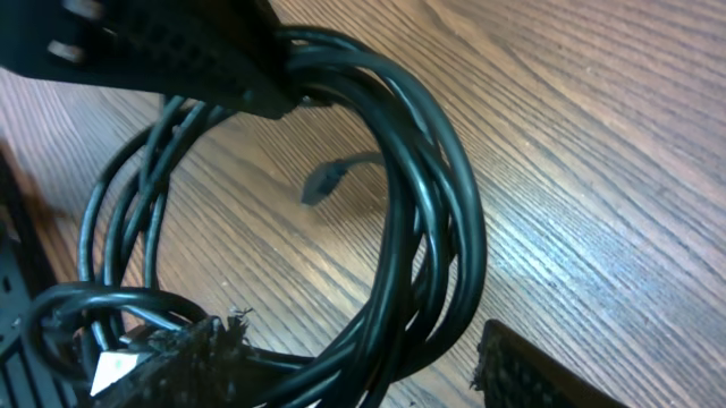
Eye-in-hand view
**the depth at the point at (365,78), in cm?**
10.8 cm

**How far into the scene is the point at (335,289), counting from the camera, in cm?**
23.0 cm

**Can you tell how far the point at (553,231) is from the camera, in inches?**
7.8 in

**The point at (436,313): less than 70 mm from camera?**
no

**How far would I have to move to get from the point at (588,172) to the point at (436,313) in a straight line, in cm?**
15.4 cm

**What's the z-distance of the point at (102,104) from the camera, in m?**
0.349 m

